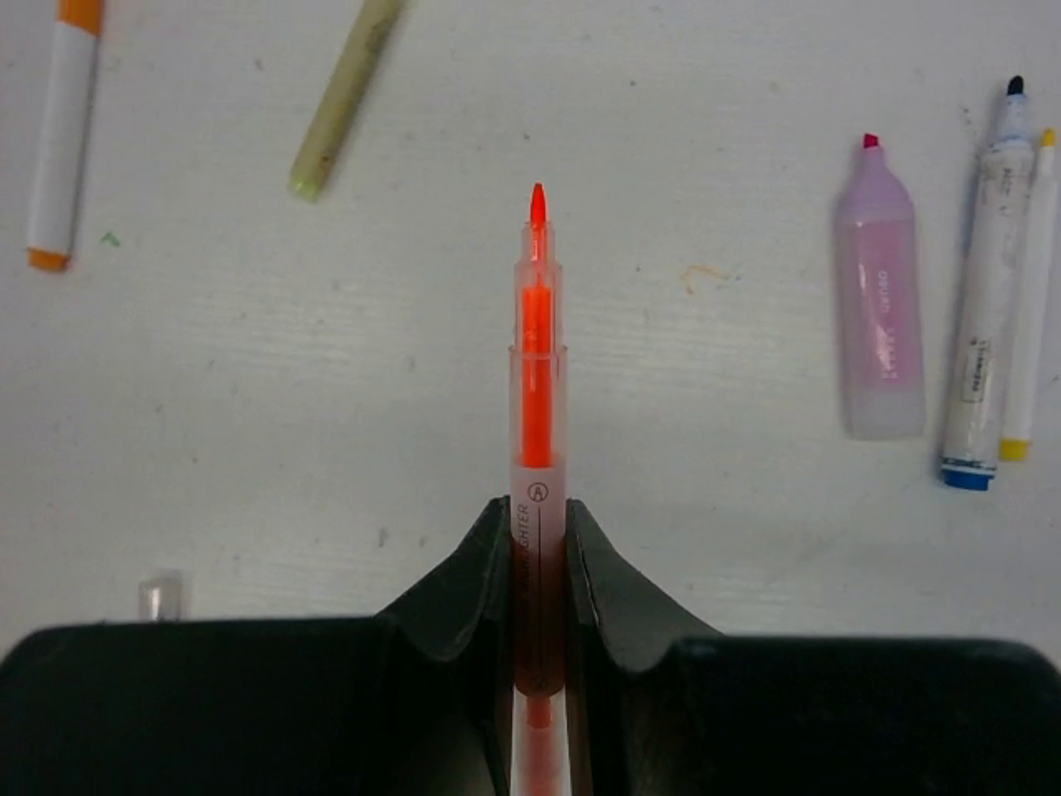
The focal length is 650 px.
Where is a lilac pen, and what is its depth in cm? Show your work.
Location: (879, 247)
Edges: (870, 134), (886, 437)
Span in pixels = sqrt((886 - 870)**2 + (437 - 134)**2) = 303 px
Real span ~ 10.4 cm
Depth = focal length * real span / span in pixels = 650 * 10.4 / 303 = 22.3 cm
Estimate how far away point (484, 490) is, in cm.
24.0
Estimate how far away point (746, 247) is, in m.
0.231
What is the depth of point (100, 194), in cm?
25.2
